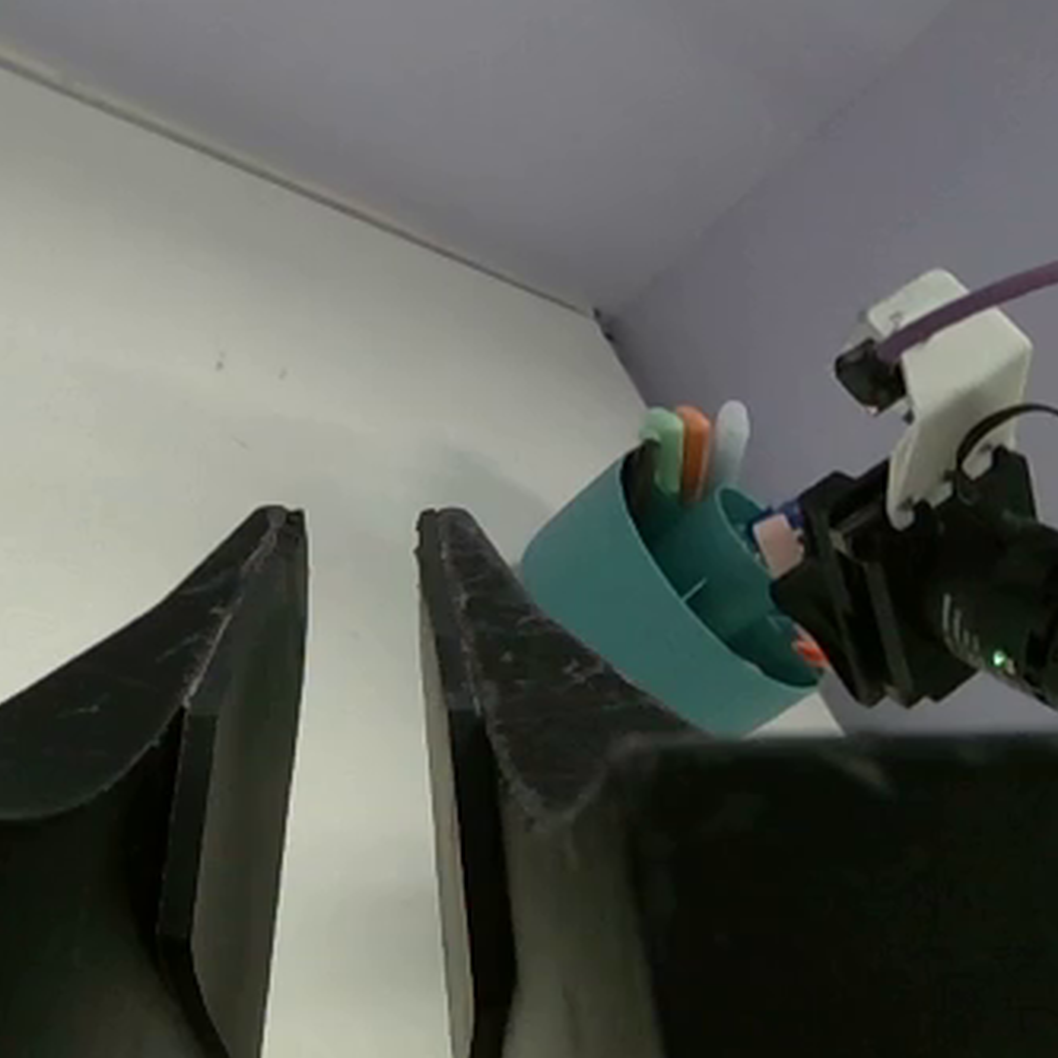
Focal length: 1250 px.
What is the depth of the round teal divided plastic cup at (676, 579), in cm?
59.4
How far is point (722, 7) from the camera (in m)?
0.870
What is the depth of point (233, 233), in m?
0.719
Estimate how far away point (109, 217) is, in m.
0.637
